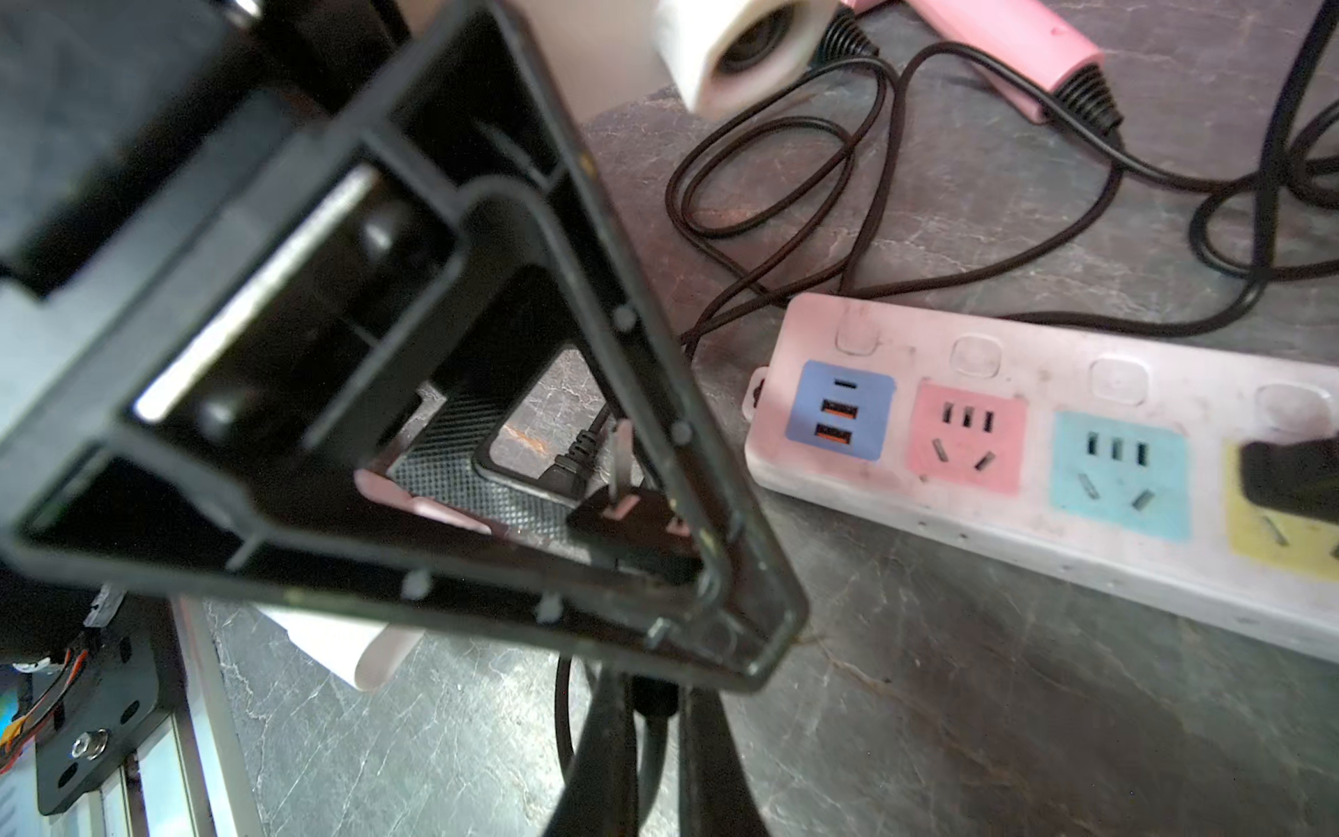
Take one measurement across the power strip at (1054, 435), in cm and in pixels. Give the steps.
Real size ≈ 8.0 cm
Opposite edges: (1035, 570), (1070, 330)
Size in pixels = √((1070 - 1035)² + (570 - 330)²) = 243 px
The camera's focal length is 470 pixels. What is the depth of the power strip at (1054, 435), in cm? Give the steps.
Distance = focal length × real size / size in pixels = 470 × 8.0 / 243 = 15.5 cm
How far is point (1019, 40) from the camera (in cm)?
23.4
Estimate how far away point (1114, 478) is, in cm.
14.6
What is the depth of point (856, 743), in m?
0.160
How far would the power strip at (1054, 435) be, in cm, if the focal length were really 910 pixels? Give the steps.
Distance = focal length × real size / size in pixels = 910 × 8.0 / 243 = 30.0 cm
